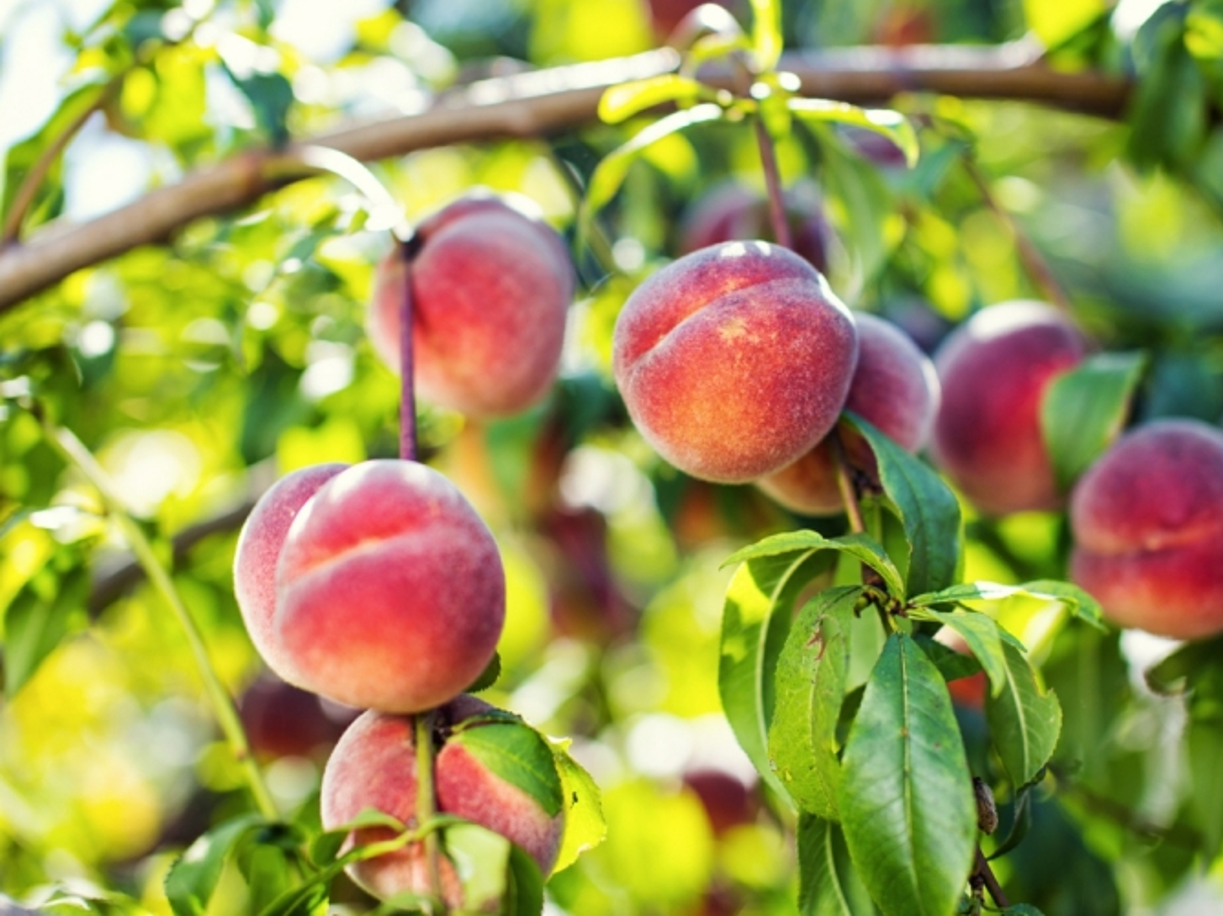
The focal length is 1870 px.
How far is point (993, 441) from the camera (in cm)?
76.0
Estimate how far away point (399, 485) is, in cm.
50.0
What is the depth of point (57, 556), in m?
0.656
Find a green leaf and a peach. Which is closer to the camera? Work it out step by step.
Green leaf: pixel (759, 644), depth ≈ 56.0 cm
Peach: pixel (390, 589), depth ≈ 48.8 cm
Compare the depths: 48.8 < 56.0
Closer: peach
